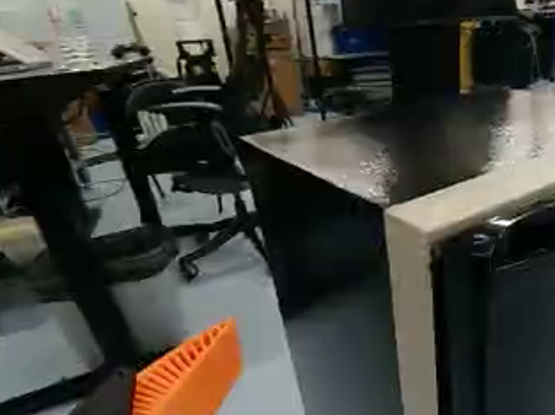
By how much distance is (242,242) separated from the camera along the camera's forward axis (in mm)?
2143

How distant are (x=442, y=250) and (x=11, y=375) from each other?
159.0 cm

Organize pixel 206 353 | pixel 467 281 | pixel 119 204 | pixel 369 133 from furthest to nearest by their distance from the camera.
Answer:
pixel 119 204 → pixel 369 133 → pixel 467 281 → pixel 206 353

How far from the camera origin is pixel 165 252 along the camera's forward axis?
1450mm

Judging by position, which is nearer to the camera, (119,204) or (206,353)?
(206,353)

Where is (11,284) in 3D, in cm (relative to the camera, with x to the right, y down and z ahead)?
(-105.5, 33.2, 212.5)

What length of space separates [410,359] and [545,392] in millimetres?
102

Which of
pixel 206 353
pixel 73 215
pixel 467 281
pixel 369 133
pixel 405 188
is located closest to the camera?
pixel 206 353

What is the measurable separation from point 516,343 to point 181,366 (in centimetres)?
19.3

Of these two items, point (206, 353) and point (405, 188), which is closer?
point (206, 353)

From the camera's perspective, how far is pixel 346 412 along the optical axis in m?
0.49

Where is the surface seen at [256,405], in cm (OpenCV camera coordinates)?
(-5.3, 51.2, 112.7)

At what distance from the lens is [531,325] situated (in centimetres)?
23.1

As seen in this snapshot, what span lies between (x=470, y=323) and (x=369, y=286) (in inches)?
4.28

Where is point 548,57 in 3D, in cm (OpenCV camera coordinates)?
(413.9, -239.3, 588.1)

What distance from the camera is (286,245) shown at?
505mm

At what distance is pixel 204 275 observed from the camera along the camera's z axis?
1901mm

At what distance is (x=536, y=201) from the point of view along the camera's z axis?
0.25 metres

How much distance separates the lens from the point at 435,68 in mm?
3799

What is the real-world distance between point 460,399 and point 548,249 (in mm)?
118

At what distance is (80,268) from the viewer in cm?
113.4

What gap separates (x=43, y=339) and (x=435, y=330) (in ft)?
5.50

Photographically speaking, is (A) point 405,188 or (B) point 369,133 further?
(B) point 369,133
